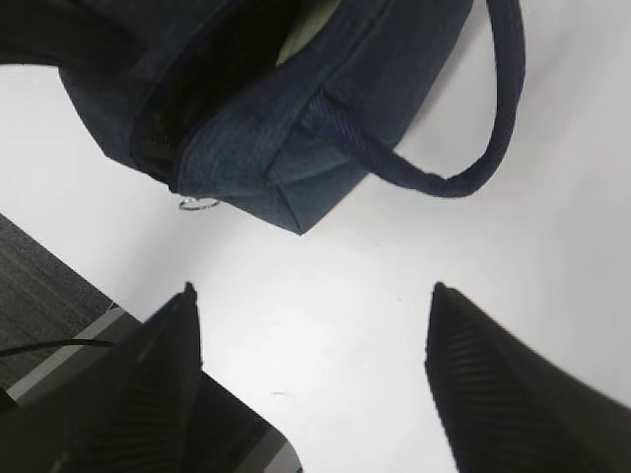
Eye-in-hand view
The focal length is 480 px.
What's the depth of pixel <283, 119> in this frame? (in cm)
21.7 cm
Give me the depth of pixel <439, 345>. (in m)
0.110 m
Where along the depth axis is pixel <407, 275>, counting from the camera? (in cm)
37.5 cm
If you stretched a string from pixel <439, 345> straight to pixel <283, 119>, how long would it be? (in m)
0.137 m
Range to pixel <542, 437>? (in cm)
6.6 cm
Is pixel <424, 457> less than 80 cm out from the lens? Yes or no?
Yes
